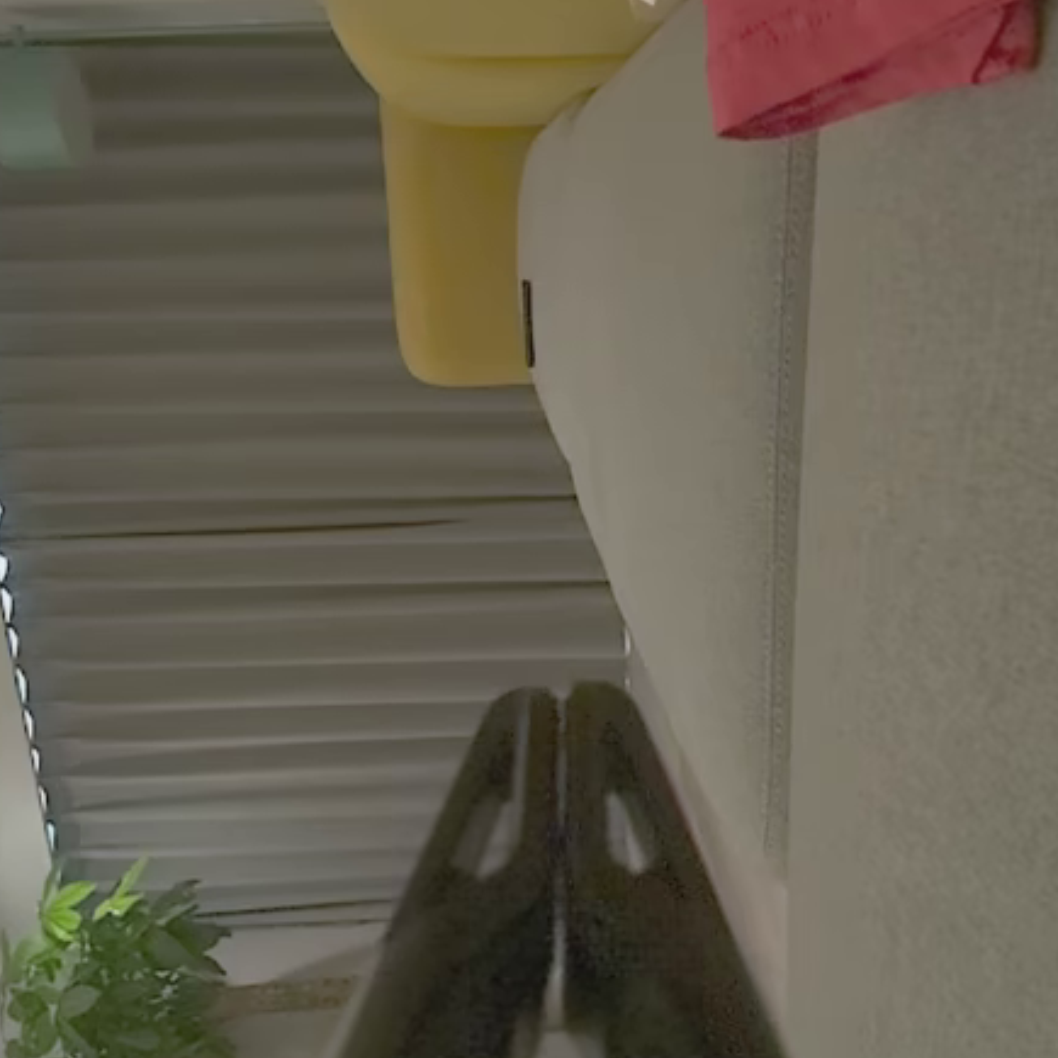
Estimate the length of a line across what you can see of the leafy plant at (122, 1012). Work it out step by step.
Physical span ≈ 60.7 cm
Edges: (6, 1019), (217, 1007)
Apparent span = √((217 − 6)² + (1019 − 1007)²) = 211 px
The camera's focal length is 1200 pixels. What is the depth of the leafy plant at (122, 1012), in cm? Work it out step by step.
Depth = focal length × physical span ÷ apparent span = 1200 × 60.7 ÷ 211 = 345.2 cm
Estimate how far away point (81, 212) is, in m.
3.63
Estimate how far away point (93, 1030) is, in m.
3.44
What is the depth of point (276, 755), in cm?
423.0
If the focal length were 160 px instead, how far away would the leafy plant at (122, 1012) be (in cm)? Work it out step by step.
Depth = focal length × physical span ÷ apparent span = 160 × 60.7 ÷ 211 = 46.0 cm
